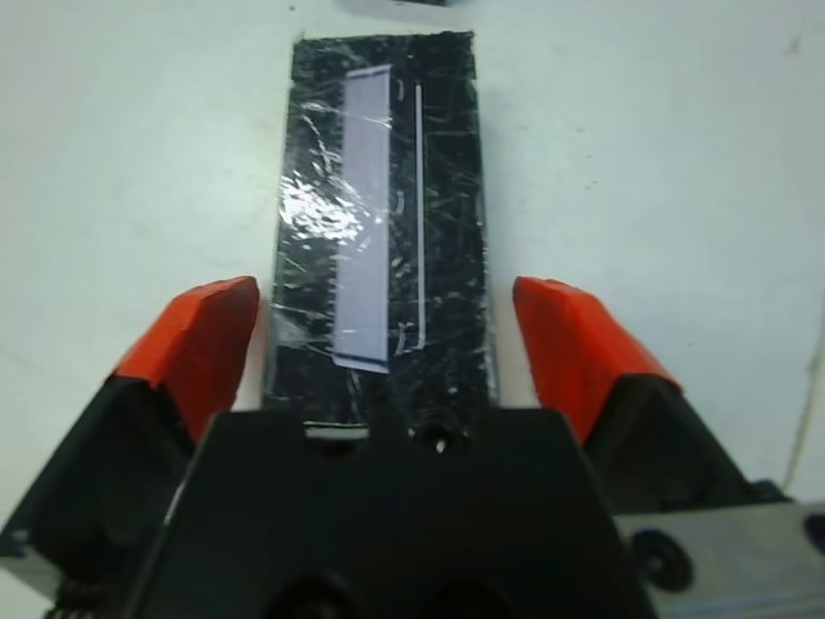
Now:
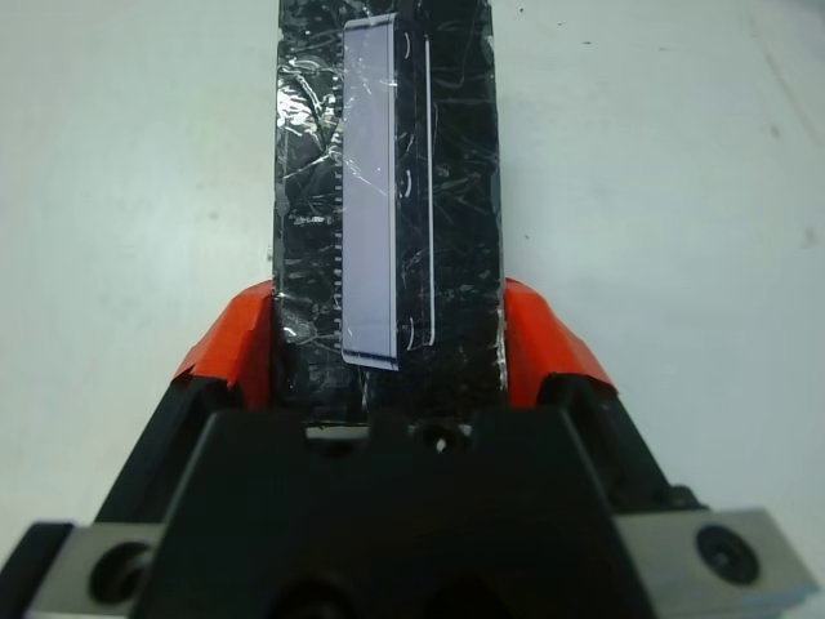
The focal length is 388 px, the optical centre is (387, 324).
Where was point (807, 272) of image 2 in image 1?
[792, 90]
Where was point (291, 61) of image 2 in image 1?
moved
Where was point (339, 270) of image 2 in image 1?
moved
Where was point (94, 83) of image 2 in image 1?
out of view
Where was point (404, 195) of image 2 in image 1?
moved
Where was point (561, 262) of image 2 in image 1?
[546, 37]
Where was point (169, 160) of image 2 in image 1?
out of view
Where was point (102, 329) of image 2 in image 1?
[158, 33]
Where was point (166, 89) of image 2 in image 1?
out of view
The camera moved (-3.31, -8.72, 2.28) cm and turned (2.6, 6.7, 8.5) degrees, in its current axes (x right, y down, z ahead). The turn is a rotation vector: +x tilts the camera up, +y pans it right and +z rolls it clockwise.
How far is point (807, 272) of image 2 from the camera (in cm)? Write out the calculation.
In image 1: (792, 90)
Lens distortion: too large to triangulate
Depth ~ 14.3 cm
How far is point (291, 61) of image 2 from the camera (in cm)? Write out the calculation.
In image 1: it moved, so can't triangulate
Depth ~ 10.5 cm
